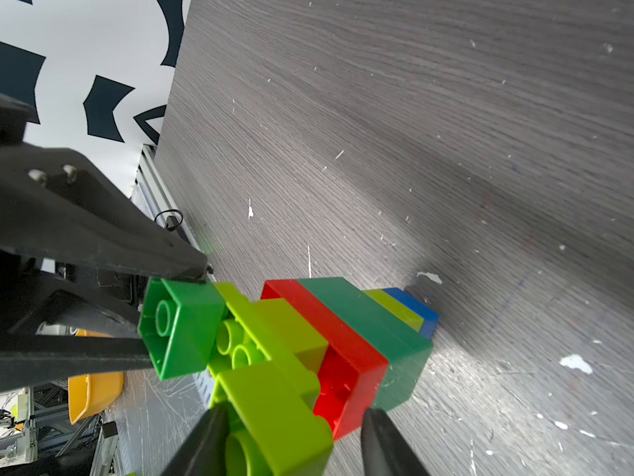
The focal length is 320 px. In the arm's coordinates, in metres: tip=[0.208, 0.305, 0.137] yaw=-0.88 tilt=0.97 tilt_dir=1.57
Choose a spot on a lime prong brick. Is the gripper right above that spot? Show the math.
Lime prong brick: pixel (281, 423)
Where the gripper would land: (312, 420)
Gap right in the image ≈ 0.006 m, after correcting for the viewing angle (in raw pixels, the point is left of the landing spot)
Gap up in the image ≈ 0.006 m
Image right, in the arm's axes = (cos(yaw), sin(yaw)) = (cos(-0.88), sin(-0.88)) = (0.637, -0.771)
Image up, in the arm's axes = (-sin(yaw), cos(yaw)) = (0.771, 0.637)
Move = gap right × image right + gap up × image up = 0.006 × (0.637, -0.771) + 0.006 × (0.771, 0.637) = (0.008, -0.001) m
New position = tip + move = (0.208, 0.305) + (0.008, -0.001) = (0.216, 0.304) m
Distance to move = √(0.008² + (-0.001)²) = 0.008 m
Lined up (within 0.02 m)? 0.008 < 0.02, so yes
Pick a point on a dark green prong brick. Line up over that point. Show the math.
Dark green prong brick: pixel (183, 335)
Where the gripper would land: (312, 420)
Gap right in the image ≈ -0.045 m
Gap up in the image ≈ 0.021 m
Image right, in the arm's axes = (cos(yaw), sin(yaw)) = (cos(-0.88), sin(-0.88)) = (0.637, -0.771)
Image up, in the arm's axes = (-sin(yaw), cos(yaw)) = (0.771, 0.637)
Move = gap right × image right + gap up × image up = -0.045 × (0.637, -0.771) + 0.021 × (0.771, 0.637) = (-0.012, 0.048) m
New position = tip + move = (0.208, 0.305) + (-0.012, 0.048) = (0.196, 0.353) m
Distance to move = √((-0.012)² + 0.048²) = 0.049 m
Lined up already (within 0.02 m)? 0.049 ≥ 0.02, so no
